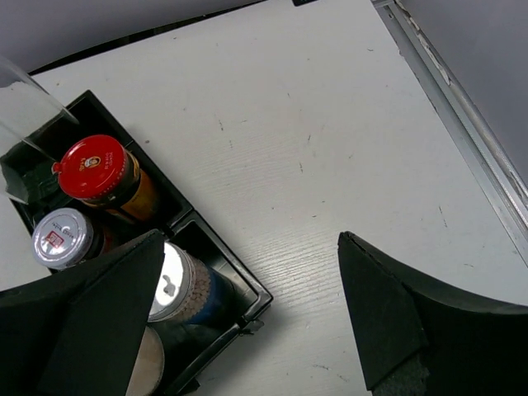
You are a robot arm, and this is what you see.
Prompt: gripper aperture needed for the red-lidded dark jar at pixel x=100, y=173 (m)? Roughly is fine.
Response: Approximately 0.06 m

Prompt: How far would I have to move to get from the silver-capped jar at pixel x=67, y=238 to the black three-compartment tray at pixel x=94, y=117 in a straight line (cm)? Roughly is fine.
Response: Approximately 18 cm

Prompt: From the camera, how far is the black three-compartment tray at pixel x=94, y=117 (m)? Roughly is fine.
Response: Approximately 0.42 m

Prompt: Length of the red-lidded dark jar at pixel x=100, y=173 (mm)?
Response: Approximately 103 mm

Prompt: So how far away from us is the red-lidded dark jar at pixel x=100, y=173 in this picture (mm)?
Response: Approximately 290 mm

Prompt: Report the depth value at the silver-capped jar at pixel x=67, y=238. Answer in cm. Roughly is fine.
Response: Approximately 32 cm

